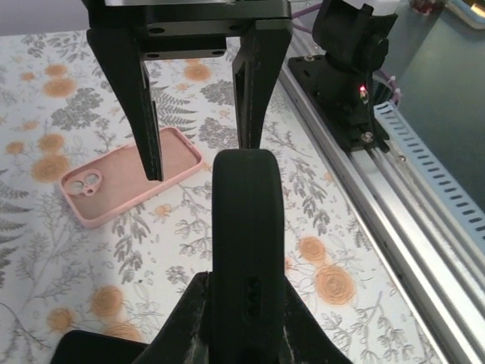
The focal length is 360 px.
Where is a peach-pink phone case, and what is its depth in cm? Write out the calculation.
Position in the image: (106, 187)
Opposite edges: (70, 206), (189, 141)
Span in pixels = √((189 − 70)² + (206 − 141)²) = 136 px
Real span ≈ 15.3 cm
Distance = focal length × real span ÷ span in pixels = 360 × 15.3 ÷ 136 = 40.5 cm
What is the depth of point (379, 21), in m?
0.397
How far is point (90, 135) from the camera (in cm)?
44.5
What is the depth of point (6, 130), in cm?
43.7
